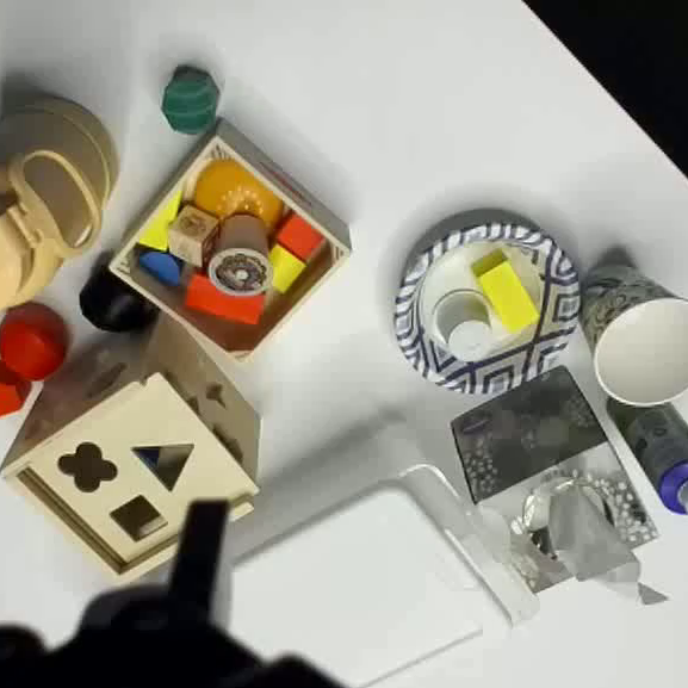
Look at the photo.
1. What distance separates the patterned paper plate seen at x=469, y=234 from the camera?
That's 27.6 inches.
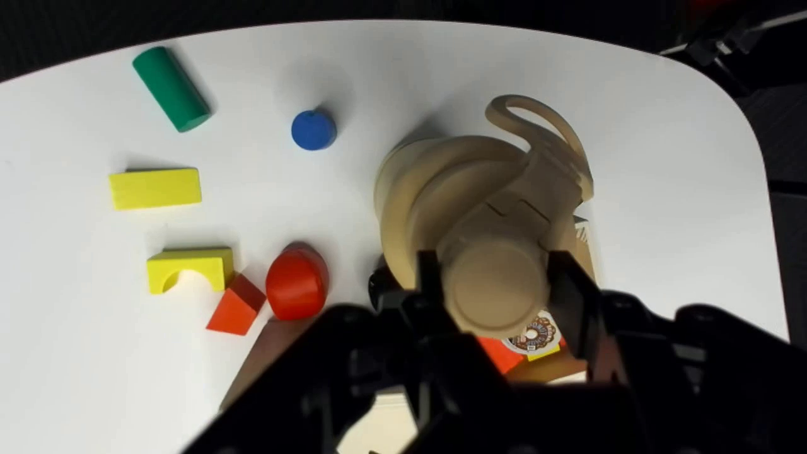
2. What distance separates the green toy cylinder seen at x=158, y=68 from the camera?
That's 14.1 inches.
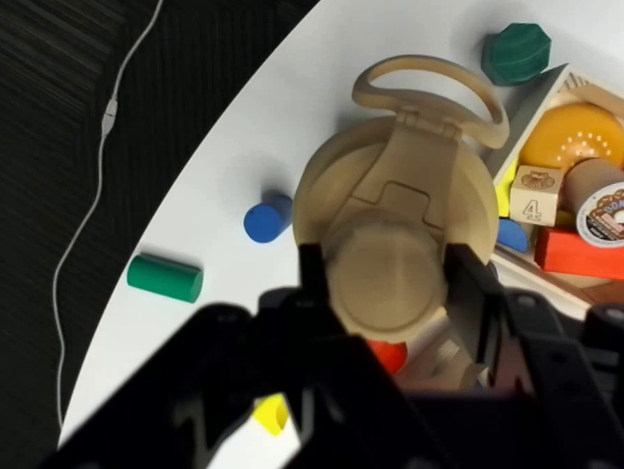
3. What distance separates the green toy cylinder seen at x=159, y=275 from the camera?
That's 17.4 inches.
